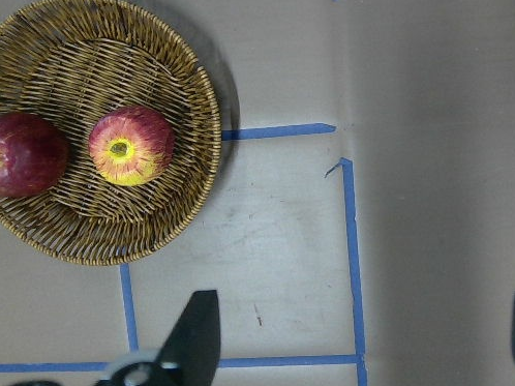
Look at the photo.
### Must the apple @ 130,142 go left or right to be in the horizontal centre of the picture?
right

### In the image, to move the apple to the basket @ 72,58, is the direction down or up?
up

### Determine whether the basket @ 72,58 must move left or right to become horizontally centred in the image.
right

